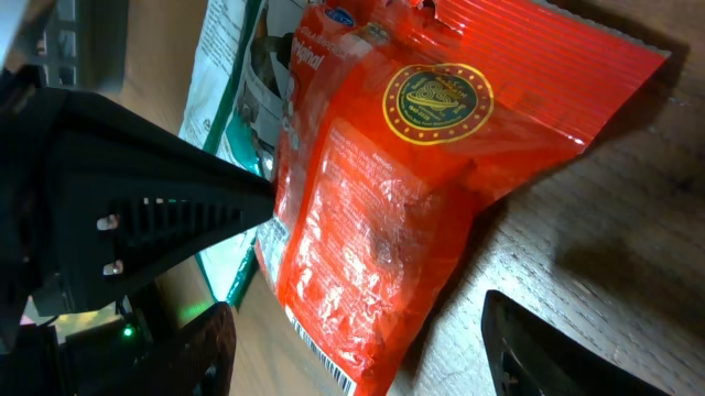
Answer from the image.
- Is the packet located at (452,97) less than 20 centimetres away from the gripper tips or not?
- Yes.
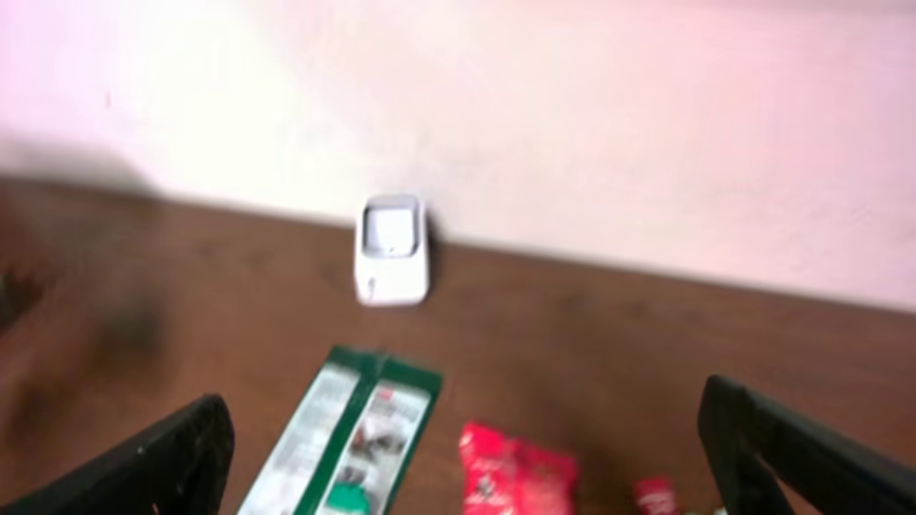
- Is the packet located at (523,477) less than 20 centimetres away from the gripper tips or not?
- No.
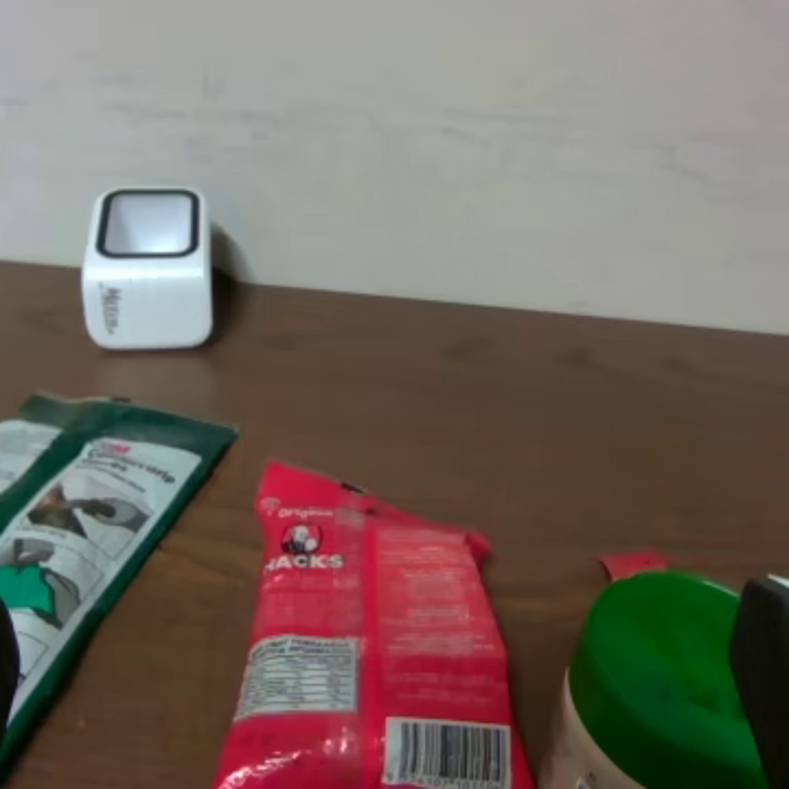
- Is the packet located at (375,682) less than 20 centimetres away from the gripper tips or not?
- Yes.
